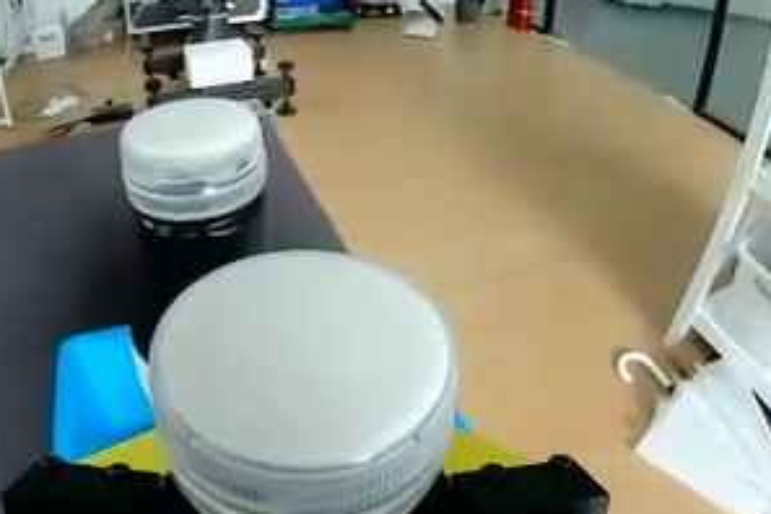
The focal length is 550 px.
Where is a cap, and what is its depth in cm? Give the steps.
Position in the image: (190, 157)
Edges: (124, 171), (262, 148)
Span in pixels = sqrt((262 - 124)^2 + (171 - 148)^2) = 140 px
Real span: about 3.8 cm
Depth = focal length * real span / span in pixels = 550 * 3.8 / 140 = 14.9 cm
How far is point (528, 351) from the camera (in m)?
1.360
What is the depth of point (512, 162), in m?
2.199
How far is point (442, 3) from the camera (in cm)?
440.0
